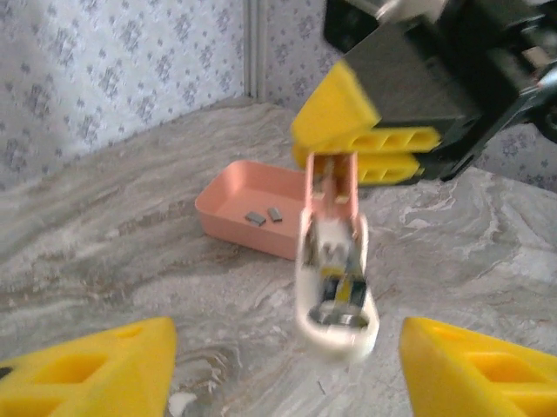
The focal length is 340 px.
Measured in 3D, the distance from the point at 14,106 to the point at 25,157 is 76 mm.
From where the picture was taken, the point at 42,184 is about 498 mm away.
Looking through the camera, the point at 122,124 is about 619 mm away.
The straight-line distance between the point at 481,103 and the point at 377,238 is 315 mm.
